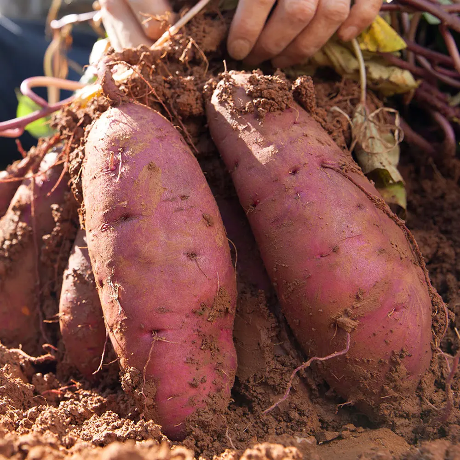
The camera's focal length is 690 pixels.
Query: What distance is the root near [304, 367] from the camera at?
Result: 36.4 cm.
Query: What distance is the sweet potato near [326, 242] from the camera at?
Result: 36.1 cm.
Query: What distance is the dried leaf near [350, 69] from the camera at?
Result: 43.2 cm.
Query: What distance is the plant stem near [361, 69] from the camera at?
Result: 43.0 cm.
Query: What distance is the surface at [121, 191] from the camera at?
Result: 36.4 cm.
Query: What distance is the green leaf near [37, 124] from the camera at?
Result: 56.6 cm.
